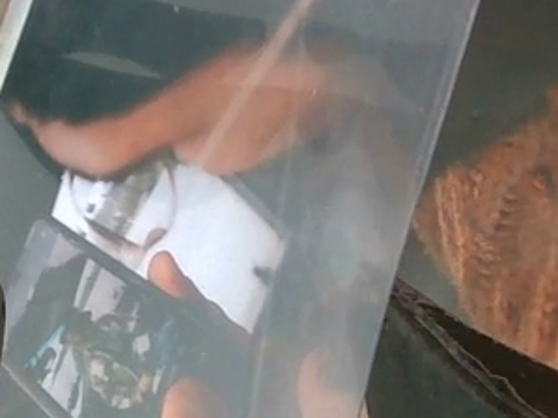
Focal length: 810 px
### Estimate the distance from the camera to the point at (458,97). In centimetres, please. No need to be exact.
22

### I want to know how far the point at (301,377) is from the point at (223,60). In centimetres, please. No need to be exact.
11

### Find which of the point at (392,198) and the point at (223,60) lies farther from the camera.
point at (223,60)

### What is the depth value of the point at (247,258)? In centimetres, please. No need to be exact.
26

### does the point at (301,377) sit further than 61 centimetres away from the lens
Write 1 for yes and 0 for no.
0

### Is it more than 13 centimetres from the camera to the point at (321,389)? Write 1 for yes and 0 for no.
1

